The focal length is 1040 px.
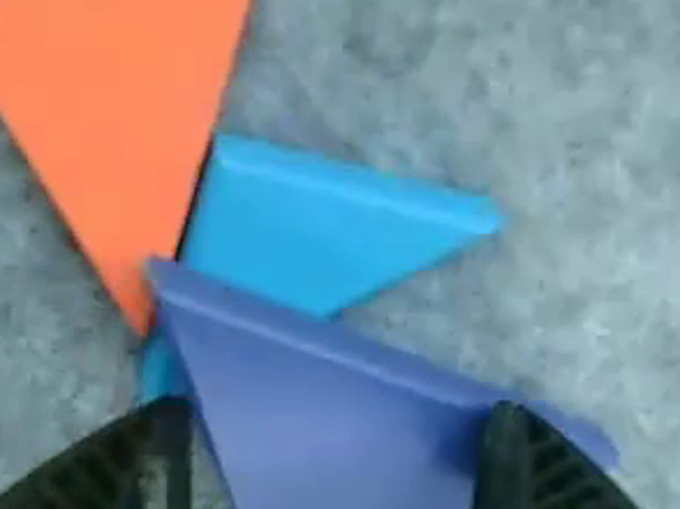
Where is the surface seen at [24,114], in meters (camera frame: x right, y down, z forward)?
(-0.033, -0.015, 0.107)

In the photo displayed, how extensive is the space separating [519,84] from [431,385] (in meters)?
0.04

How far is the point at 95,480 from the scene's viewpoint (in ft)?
0.34

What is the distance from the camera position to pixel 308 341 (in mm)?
116

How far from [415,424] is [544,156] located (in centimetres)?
3.4

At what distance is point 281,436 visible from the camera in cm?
11.9

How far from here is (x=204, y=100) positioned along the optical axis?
10.8 centimetres

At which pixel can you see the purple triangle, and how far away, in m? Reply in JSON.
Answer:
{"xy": [348, 445], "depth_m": 0.121}

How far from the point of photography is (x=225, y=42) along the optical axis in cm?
10.6

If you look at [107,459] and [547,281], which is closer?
[107,459]

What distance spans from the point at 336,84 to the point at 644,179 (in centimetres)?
3.8

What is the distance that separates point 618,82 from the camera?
121mm

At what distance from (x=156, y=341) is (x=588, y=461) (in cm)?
4.9

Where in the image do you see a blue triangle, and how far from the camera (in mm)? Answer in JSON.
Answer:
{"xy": [324, 237], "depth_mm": 115}

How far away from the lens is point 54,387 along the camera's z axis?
12.7 cm

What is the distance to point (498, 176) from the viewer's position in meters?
0.12

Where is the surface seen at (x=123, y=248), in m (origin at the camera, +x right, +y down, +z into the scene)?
(-0.024, -0.001, 0.113)

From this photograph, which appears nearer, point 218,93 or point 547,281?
point 218,93
